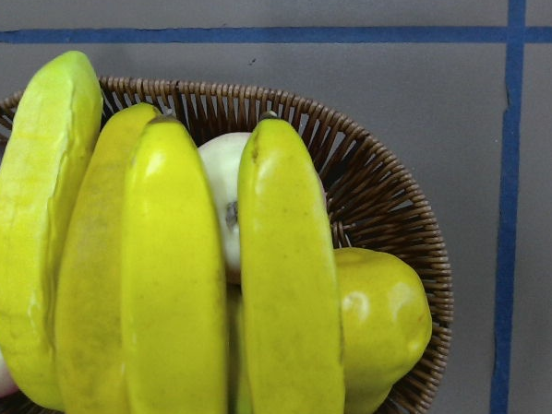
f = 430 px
> Which is closer to the camera if you compare the bananas at pixel (279,291) and the point at (212,32)?
The bananas at pixel (279,291).
> As seen in the photo, which lies farther from the camera: the point at (231,115) or the yellow pear-like fruit at pixel (385,329)?
The point at (231,115).
> What is the depth value of the point at (189,332)?
Approximately 6.1 inches.
